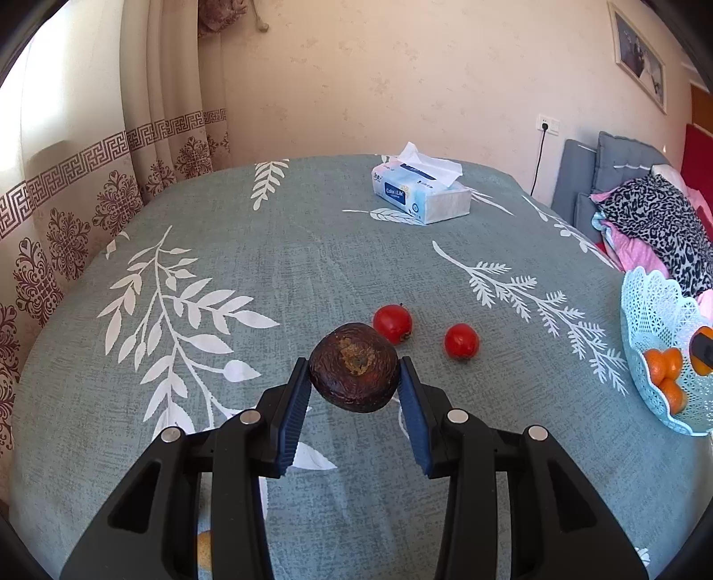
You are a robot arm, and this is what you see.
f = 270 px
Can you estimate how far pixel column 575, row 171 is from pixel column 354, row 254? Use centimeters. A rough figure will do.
Around 154 centimeters.
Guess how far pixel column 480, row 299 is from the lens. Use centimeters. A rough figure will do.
Estimated at 24 centimeters.
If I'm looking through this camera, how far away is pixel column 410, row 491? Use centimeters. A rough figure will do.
Depth: 12 centimeters.
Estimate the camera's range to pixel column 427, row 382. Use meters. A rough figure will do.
I'd estimate 0.18 meters.
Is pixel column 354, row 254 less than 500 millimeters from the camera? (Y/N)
Y.
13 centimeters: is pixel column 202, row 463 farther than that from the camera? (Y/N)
N.
